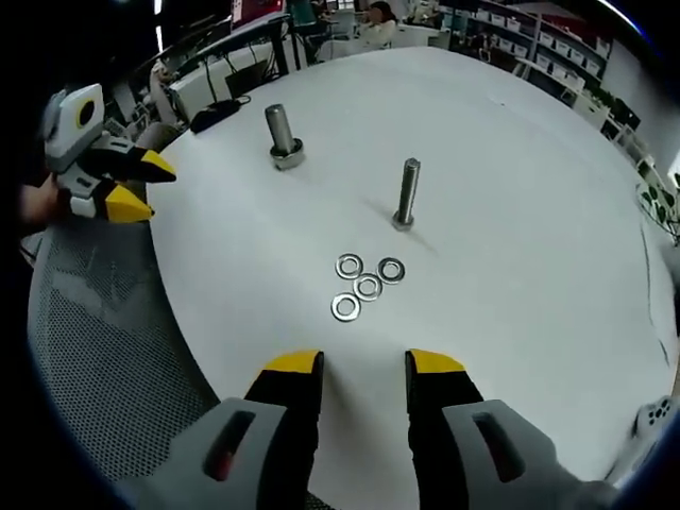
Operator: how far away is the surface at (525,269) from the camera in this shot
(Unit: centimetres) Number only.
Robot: 14.7
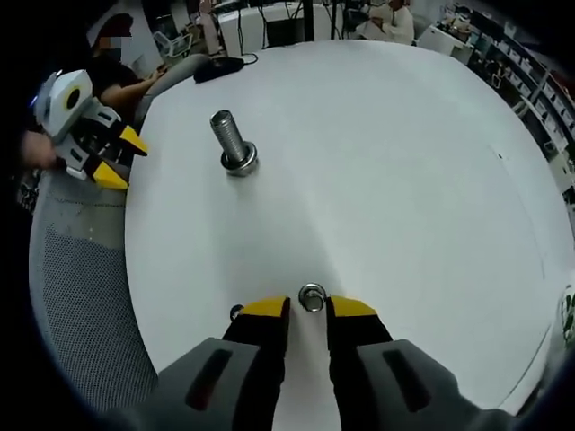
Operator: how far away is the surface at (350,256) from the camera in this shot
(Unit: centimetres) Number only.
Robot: 14.9
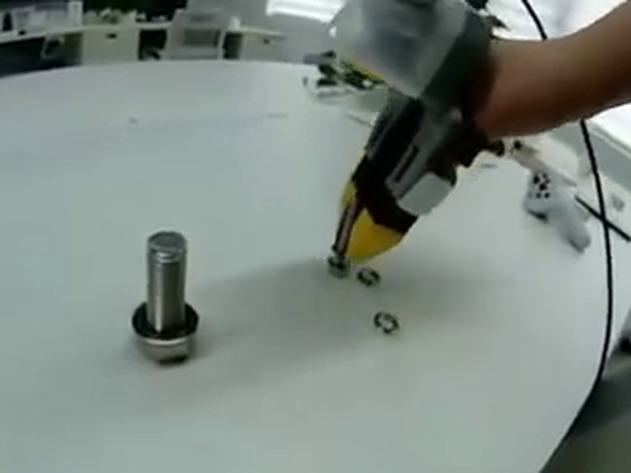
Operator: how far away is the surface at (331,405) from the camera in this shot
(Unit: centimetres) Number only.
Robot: 21.0
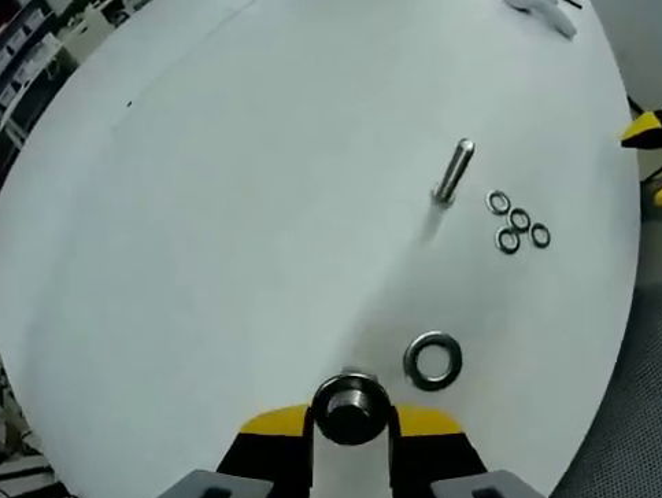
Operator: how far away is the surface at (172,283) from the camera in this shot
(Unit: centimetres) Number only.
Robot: 19.6
